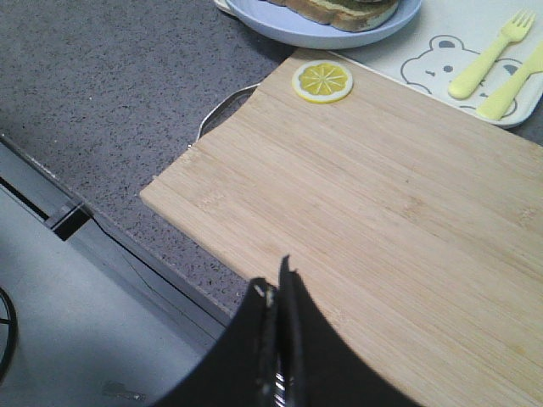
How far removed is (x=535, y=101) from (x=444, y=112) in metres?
0.09

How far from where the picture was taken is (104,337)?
113.8 cm

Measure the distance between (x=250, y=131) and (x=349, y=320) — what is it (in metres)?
0.18

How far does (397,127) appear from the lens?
374mm

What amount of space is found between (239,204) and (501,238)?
198 millimetres

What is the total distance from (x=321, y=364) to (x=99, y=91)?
0.43m

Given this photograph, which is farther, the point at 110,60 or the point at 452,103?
the point at 110,60

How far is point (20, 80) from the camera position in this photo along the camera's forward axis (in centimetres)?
45.7

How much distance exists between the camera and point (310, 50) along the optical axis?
1.432 ft

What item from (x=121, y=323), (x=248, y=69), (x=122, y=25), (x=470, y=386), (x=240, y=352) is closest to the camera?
(x=240, y=352)

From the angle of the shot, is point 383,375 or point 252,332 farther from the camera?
point 383,375

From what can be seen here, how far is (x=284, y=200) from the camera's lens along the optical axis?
337mm

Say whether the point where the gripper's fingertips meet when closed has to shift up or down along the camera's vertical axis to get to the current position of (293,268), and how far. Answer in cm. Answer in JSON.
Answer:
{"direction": "down", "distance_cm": 2.3}

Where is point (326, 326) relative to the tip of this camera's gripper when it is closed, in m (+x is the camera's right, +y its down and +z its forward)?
(0.009, -0.005, -0.031)

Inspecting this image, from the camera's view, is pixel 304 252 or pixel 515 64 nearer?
pixel 304 252

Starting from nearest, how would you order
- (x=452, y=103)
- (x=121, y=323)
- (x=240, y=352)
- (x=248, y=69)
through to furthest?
(x=240, y=352), (x=452, y=103), (x=248, y=69), (x=121, y=323)

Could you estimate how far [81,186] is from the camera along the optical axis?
37.5cm

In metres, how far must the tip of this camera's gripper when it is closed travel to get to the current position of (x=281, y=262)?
0.19

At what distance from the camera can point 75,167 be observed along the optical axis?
38.8cm

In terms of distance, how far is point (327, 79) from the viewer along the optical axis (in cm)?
40.6

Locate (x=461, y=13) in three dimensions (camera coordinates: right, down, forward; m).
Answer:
(0.218, -0.204, 0.479)

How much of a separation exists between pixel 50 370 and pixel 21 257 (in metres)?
0.38

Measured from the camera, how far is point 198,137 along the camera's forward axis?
39.2 cm

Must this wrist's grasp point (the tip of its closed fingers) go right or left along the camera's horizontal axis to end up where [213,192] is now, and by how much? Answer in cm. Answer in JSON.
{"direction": "left", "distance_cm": 4.9}

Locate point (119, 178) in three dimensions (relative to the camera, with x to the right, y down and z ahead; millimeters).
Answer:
(-135, -14, 378)

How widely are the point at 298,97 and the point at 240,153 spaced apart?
0.09m

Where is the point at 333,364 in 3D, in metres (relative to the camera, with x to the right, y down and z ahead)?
(0.011, 0.029, 0.072)
